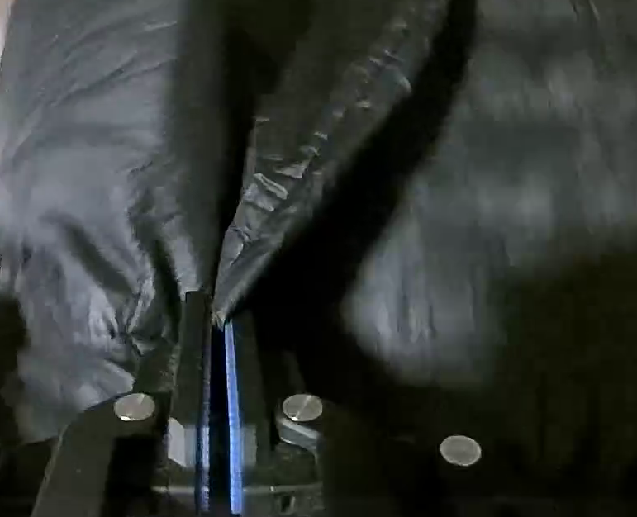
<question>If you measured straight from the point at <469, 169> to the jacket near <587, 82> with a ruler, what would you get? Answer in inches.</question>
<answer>approx 2.2 in</answer>
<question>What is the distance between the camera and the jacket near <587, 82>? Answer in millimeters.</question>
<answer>About 155 mm from the camera.</answer>
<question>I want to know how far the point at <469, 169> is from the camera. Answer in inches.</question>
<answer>6.3 in from the camera.</answer>
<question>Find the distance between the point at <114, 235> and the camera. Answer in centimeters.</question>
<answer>The depth is 14.3 cm.</answer>
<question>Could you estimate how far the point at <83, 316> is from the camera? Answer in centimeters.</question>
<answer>I'd say 14.3 cm.</answer>
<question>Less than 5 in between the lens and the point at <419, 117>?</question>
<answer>nope</answer>
